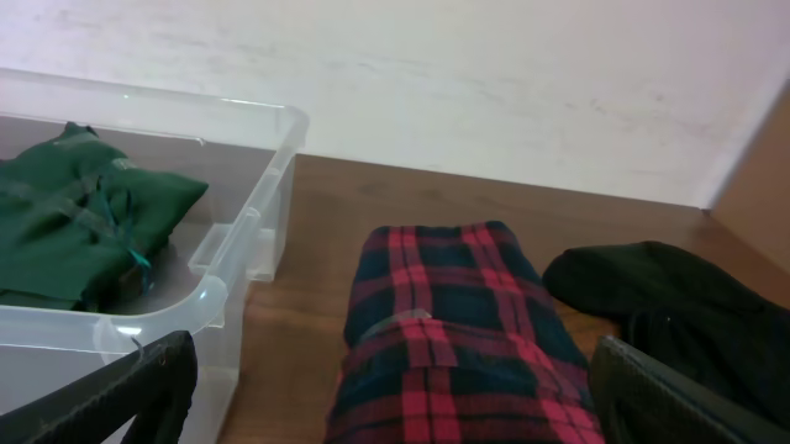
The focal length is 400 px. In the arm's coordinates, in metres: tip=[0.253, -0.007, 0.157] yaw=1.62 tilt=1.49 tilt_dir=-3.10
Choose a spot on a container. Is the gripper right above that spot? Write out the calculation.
Container: at (253, 211)
Spot straight below the gripper: below the picture
Error right in the picture ≈ -0.068 m
Error up in the picture ≈ 0.107 m
Picture right, in the arm's axes = (cos(yaw), sin(yaw)) = (cos(1.62), sin(1.62)) = (-0.049, 0.999)
Picture up, in the arm's axes = (-sin(yaw), cos(yaw)) = (-0.999, -0.049)
Move = error right × picture right + error up × picture up = -0.068 × (-0.049, 0.999) + 0.107 × (-0.999, -0.049) = (-0.104, -0.073) m
Goal = tip + move = (0.253, -0.007) + (-0.104, -0.073) = (0.149, -0.080) m
Length of the move = √((-0.104)² + (-0.073)²) = 0.127 m
Lined up (within 0.02 m)? 0.127 ≥ 0.02, so no
